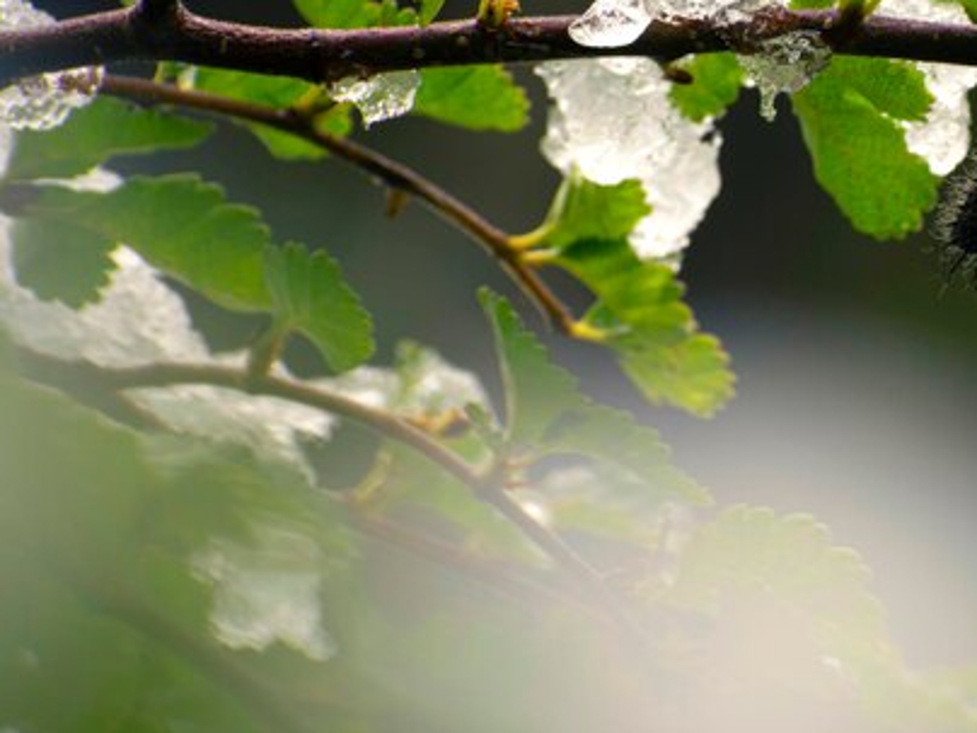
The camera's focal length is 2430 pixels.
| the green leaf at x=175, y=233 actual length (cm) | 2.6 |
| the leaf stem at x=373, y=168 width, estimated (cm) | 0.2 |
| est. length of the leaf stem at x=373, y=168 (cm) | 5.5 |
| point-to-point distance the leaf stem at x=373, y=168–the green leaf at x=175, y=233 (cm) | 2.6 |
